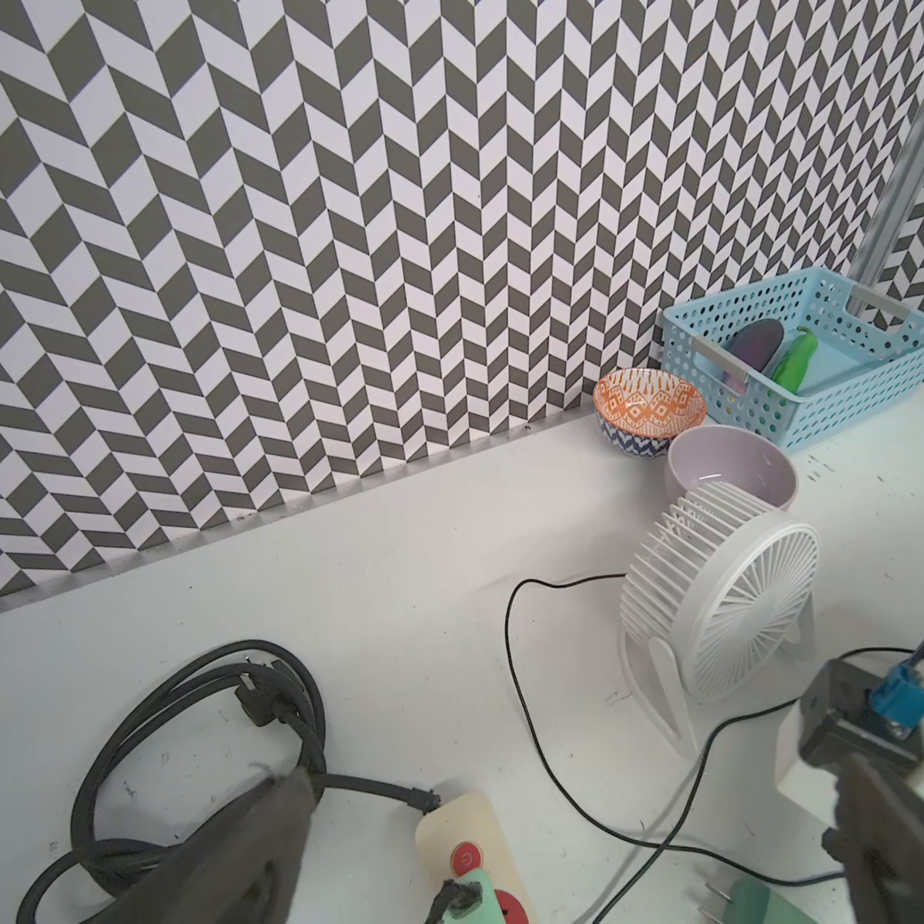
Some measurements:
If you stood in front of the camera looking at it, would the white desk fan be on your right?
No.

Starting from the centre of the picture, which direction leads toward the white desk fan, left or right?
Right.

